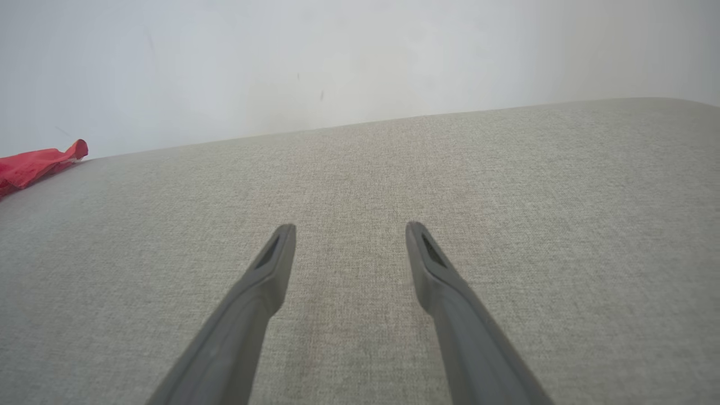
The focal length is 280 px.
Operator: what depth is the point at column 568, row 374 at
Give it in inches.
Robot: approx. 4 inches
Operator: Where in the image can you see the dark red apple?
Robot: can't see any dark red apple
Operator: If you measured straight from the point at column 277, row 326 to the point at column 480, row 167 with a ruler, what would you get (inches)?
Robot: approx. 7 inches
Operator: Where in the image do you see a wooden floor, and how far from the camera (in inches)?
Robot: not in view
